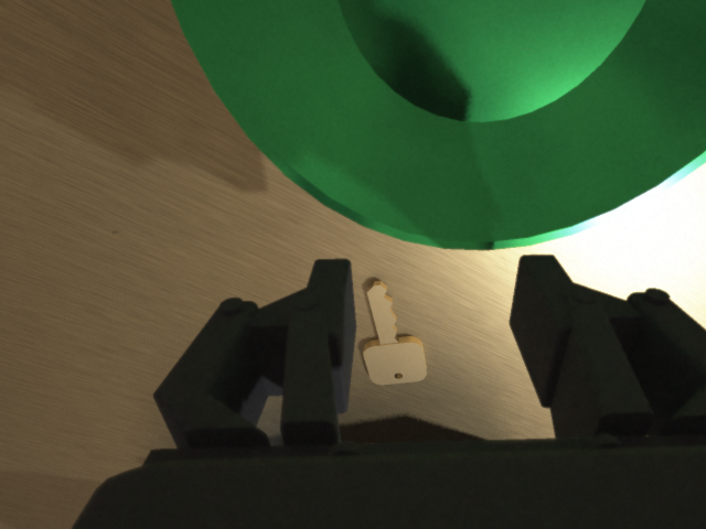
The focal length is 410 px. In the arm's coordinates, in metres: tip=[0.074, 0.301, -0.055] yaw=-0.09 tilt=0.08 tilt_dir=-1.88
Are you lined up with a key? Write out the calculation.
Key: at (389, 348)
Spot straight below the gripper: (425, 217)
Error right in the picture ≈ -0.014 m
Error up in the picture ≈ -0.061 m
Picture right, in the arm's axes = (cos(yaw), sin(yaw)) = (cos(-0.09), sin(-0.09)) = (0.996, -0.090)
Picture up, in the arm's axes = (-sin(yaw), cos(yaw)) = (0.090, 0.996)
Move = error right × picture right + error up × picture up = -0.014 × (0.996, -0.090) + (-0.061) × (0.090, 0.996) = (-0.019, -0.059) m
Target = tip + move = (0.074, 0.301) + (-0.019, -0.059) = (0.055, 0.242) m
Distance to move = √((-0.019)² + (-0.059)²) = 0.062 m
Lined up (within 0.02 m)? 0.062 ≥ 0.02, so no
